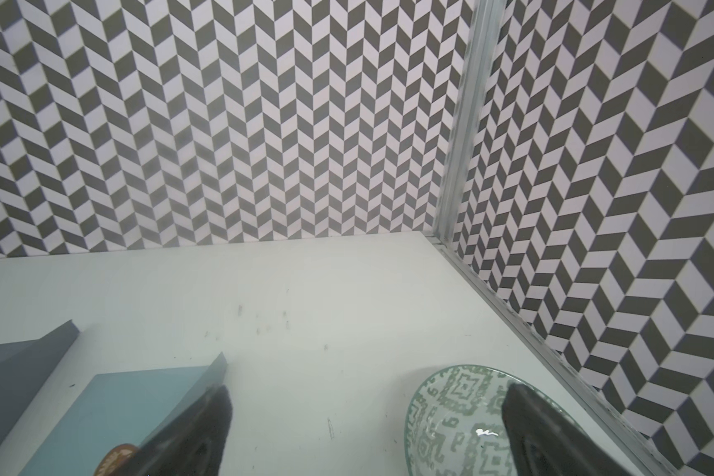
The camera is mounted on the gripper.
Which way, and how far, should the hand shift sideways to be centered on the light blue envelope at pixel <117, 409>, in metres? 0.189 to the left
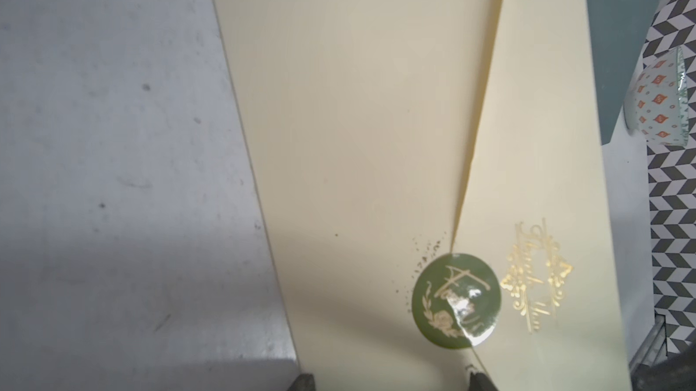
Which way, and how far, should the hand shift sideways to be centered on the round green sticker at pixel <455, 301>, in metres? 0.026 to the right
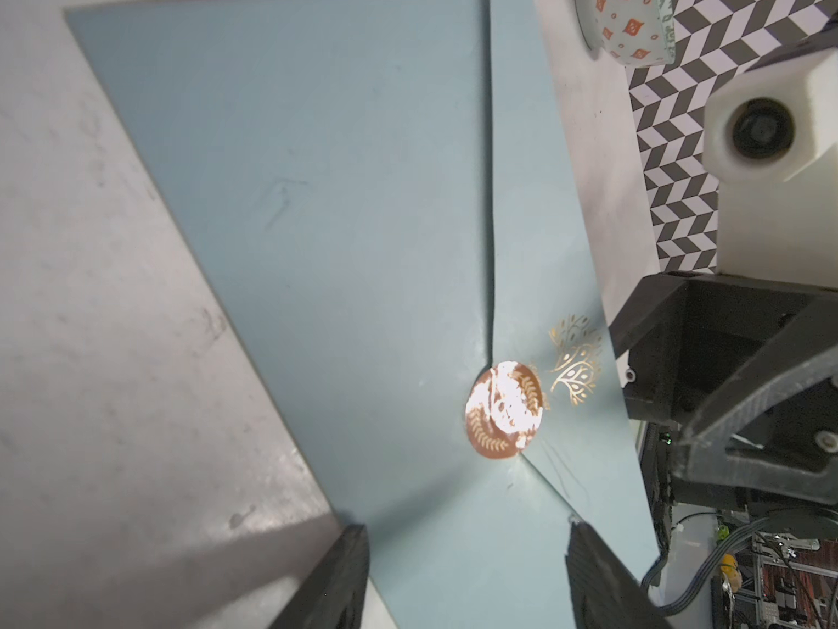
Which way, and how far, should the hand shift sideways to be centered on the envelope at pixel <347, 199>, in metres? 0.025 to the left
